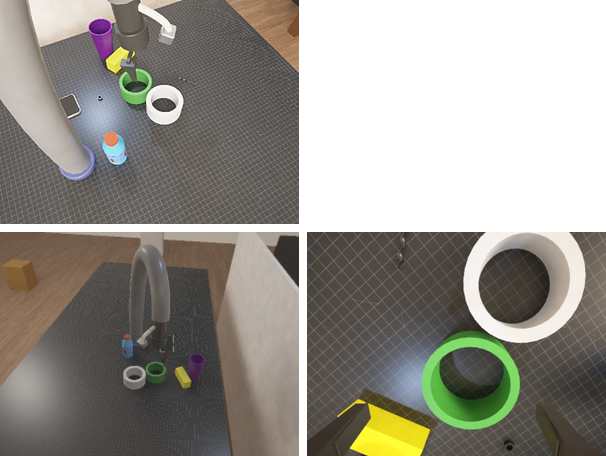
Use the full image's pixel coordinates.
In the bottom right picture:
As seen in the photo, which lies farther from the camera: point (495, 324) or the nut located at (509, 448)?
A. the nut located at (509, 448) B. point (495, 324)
A
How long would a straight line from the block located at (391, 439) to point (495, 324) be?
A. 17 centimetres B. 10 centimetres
A
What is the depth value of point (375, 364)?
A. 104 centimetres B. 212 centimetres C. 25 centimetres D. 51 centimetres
C
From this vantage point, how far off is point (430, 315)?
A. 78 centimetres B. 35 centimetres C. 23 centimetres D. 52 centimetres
C
